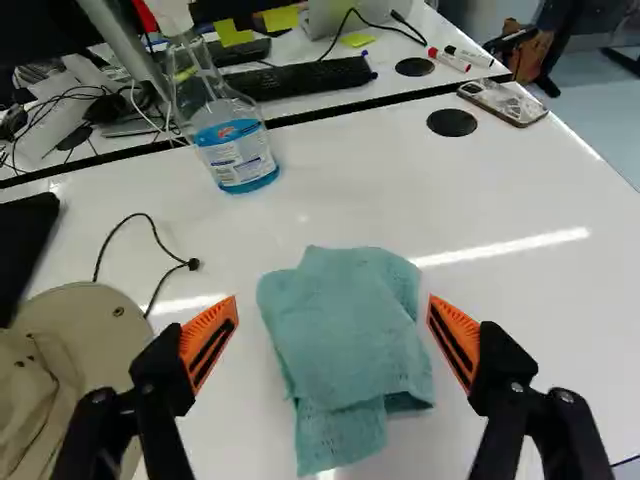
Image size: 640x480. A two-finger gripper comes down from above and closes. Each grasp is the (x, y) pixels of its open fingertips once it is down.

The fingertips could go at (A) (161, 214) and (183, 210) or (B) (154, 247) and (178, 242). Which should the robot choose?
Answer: B

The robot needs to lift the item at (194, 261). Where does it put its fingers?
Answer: [[157, 252], [175, 237]]

